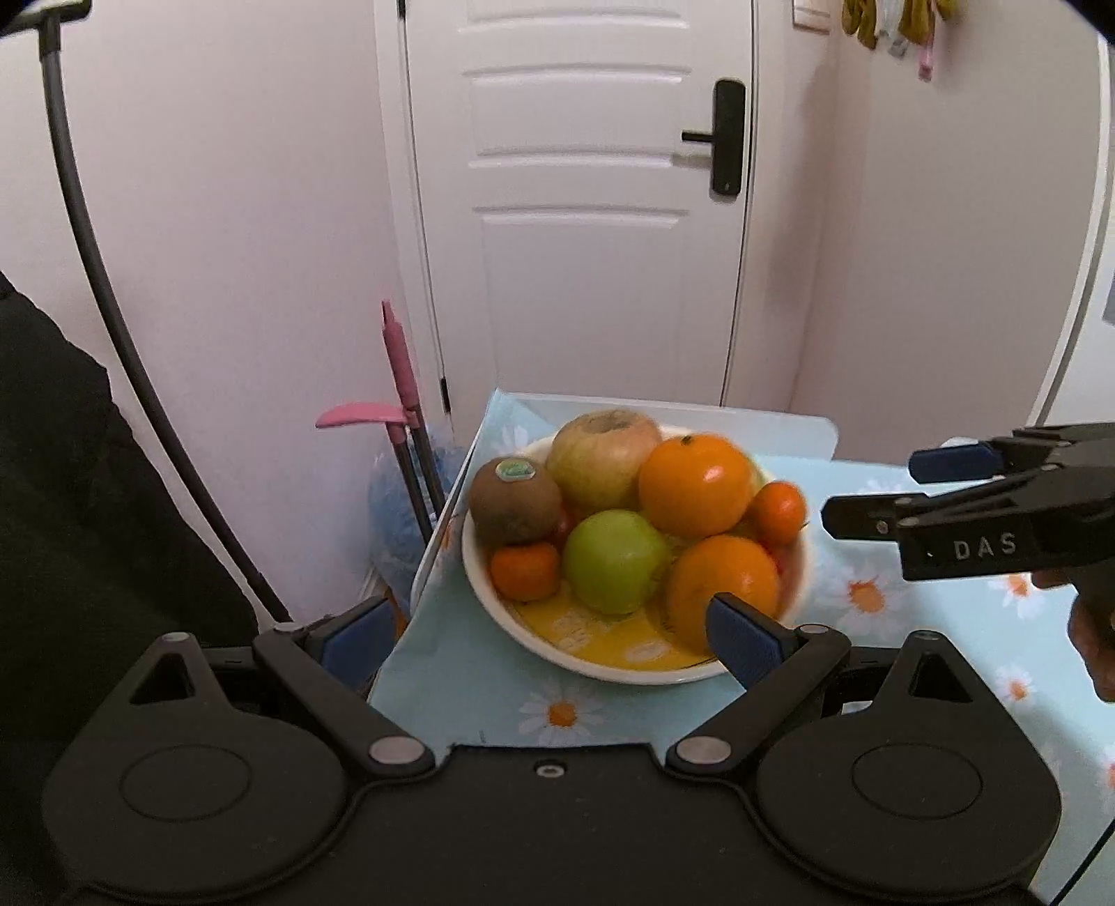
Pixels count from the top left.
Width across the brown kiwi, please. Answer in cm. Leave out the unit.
4.9

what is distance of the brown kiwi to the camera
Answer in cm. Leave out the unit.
26.7

